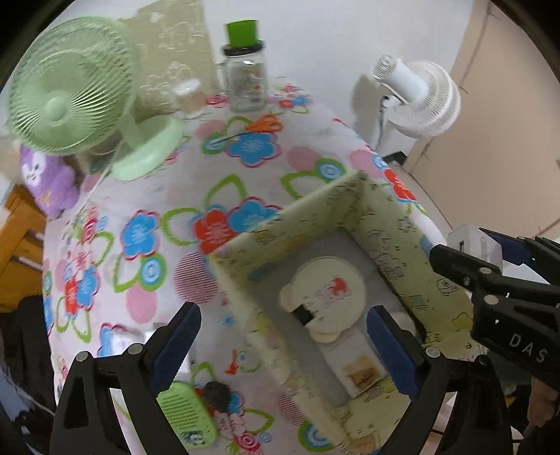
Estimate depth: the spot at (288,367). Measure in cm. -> around 12.7 centimetres
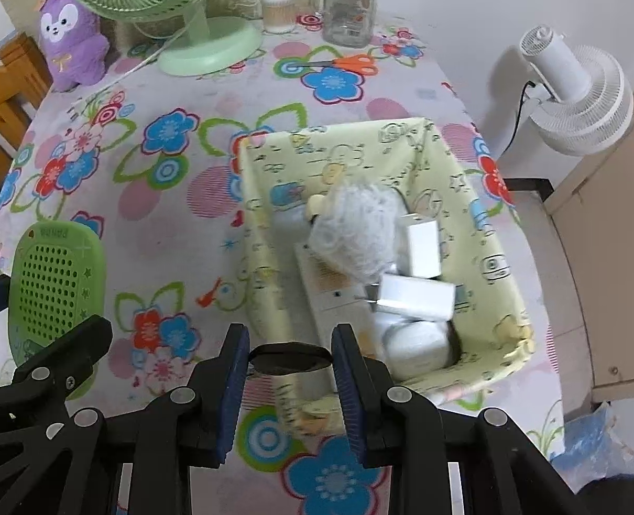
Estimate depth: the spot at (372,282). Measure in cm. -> around 22.6 centimetres
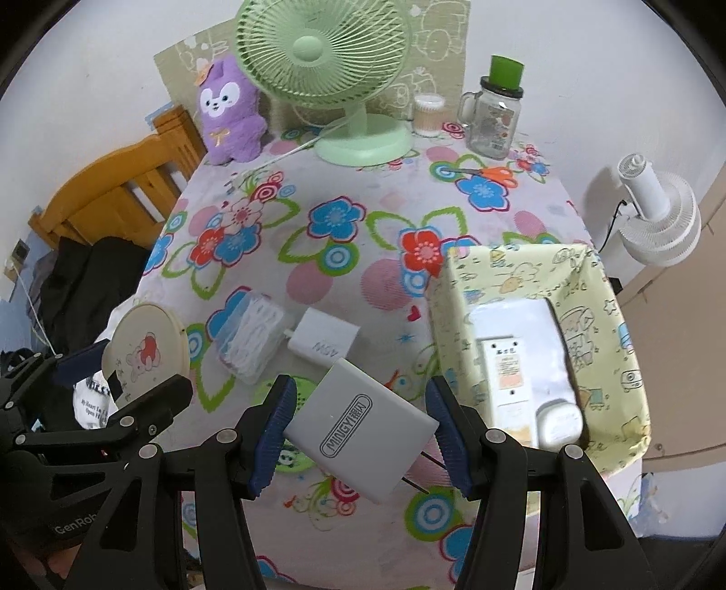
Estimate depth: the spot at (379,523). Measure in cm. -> around 19.9 centimetres
